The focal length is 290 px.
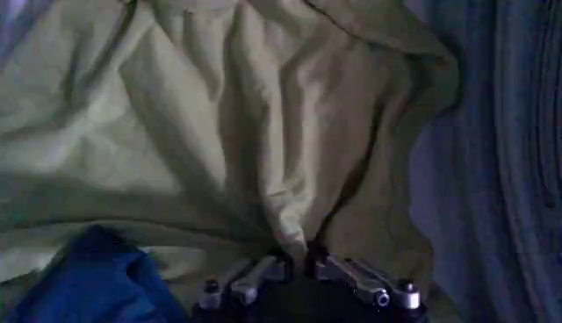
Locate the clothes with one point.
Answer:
[219,132]

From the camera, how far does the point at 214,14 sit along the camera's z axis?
0.17 m
